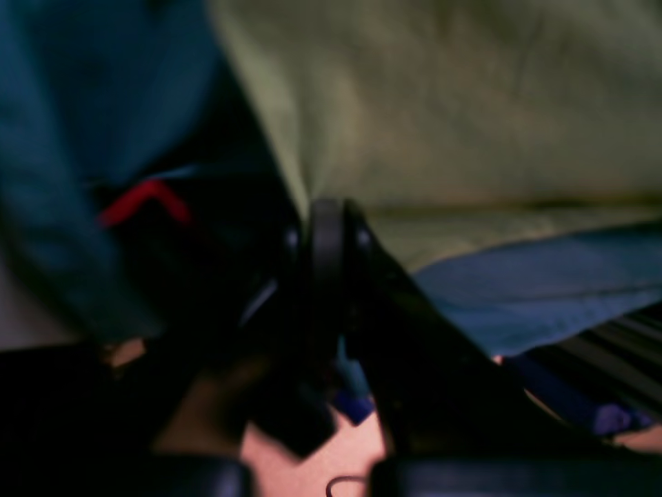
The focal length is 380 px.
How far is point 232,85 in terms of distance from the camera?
10.4 centimetres

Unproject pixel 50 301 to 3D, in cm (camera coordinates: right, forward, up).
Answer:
(-8.5, 11.1, -1.6)

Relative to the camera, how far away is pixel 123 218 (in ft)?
0.34

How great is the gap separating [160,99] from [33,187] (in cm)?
3.9

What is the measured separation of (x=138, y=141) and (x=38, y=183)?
26 millimetres

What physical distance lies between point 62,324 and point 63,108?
65 mm

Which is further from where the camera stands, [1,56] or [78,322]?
[78,322]

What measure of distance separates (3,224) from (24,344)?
0.128 ft

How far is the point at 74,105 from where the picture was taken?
0.318 ft

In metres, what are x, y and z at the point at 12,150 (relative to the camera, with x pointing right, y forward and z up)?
(-0.074, 0.085, 0.023)

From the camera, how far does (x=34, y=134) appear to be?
0.09 m

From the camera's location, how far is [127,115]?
0.332 ft

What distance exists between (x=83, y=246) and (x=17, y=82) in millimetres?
41

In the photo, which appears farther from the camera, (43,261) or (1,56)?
(43,261)

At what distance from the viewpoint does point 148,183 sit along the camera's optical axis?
0.10m

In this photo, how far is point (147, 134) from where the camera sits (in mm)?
102

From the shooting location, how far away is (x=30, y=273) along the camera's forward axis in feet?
0.35

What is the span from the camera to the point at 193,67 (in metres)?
0.10

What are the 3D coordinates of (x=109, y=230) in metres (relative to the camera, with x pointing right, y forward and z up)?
(-0.061, 0.103, 0.005)

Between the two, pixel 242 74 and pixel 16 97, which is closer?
pixel 16 97

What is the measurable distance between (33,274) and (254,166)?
7.2 cm
